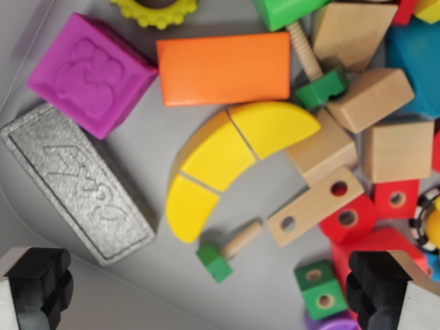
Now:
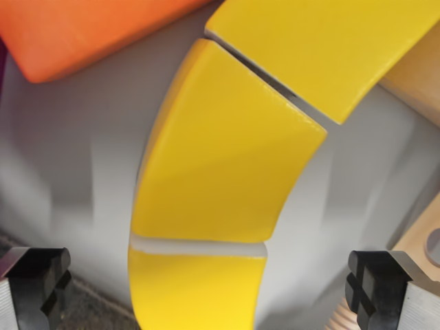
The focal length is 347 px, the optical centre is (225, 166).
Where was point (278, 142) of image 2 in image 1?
[238, 158]
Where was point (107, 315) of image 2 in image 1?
[143, 203]
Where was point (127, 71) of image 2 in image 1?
[193, 111]
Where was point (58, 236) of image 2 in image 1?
[135, 163]
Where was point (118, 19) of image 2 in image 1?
[203, 100]
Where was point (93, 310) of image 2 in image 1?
[139, 198]
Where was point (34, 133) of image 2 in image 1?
[146, 119]
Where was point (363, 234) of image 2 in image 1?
[259, 209]
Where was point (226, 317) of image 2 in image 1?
[196, 215]
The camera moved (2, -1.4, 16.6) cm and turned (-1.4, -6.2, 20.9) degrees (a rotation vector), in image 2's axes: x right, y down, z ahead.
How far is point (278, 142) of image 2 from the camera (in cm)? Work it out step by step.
Same point in image 1: (238, 158)
Lens distortion: small
Corrected for the turn = (238, 158) rotated by (1.4, 6.2, -20.9) degrees = (270, 139)
Parallax in x = 270 - 278 = -8 px, too small to triangulate
Depth by eye ≈ 8.8 cm
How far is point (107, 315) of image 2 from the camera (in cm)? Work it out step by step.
Same point in image 1: (143, 203)
Lens distortion: small
Corrected for the turn = (143, 203) rotated by (1.4, 6.2, -20.9) degrees = (198, 214)
Parallax in y = 214 - 315 = -101 px
Pixels from centre = 214 - 166 = 48 px
Depth = (focal length · move down - pixels from centre · move ahead) / parallax = (347 · (-1.4) - 48 · 16.6) / (-101) = (-485.8 - 796.8) / (-101) = -1282.6 / (-101) = 12.7 cm
